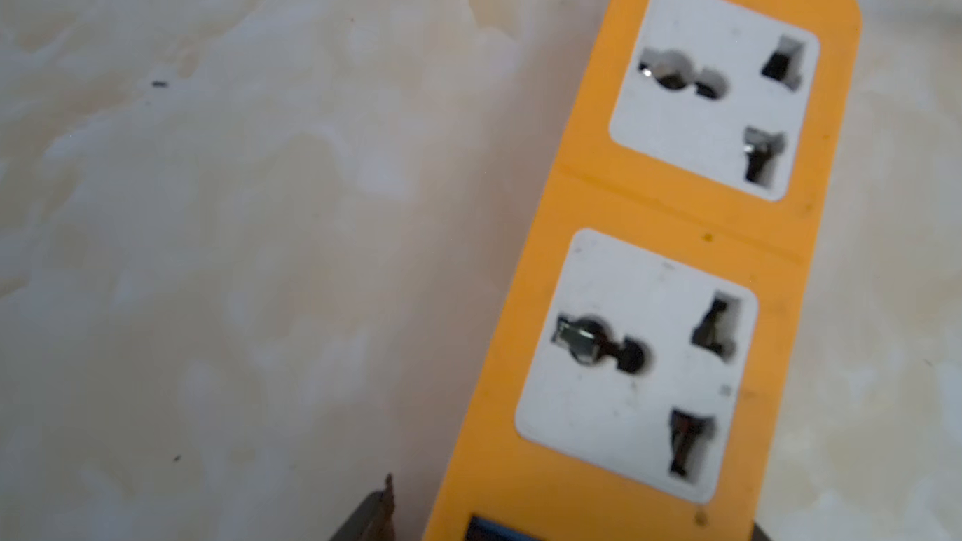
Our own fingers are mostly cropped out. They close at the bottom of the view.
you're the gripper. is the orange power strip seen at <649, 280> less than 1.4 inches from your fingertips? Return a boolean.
false
